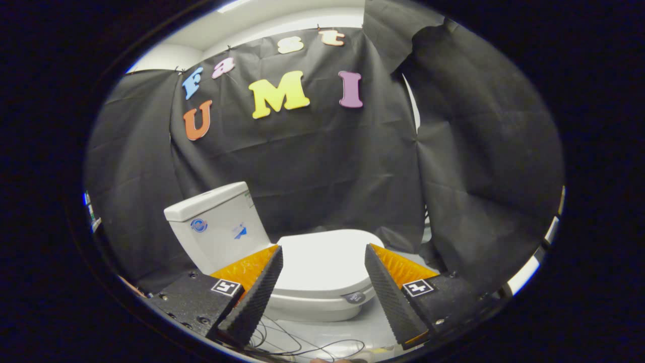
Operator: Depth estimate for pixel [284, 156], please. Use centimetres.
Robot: Approximately 101 cm
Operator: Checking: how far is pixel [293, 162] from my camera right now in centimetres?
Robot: Approximately 103 cm
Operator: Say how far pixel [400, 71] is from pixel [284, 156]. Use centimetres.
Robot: Approximately 100 cm
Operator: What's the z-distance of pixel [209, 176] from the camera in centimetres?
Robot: Approximately 96 cm
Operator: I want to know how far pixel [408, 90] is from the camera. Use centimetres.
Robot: Approximately 73 cm
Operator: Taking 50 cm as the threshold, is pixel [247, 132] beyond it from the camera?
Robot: Yep
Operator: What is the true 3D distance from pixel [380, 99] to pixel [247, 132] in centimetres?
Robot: Approximately 90 cm
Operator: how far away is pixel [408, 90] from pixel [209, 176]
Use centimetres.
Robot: Approximately 150 cm
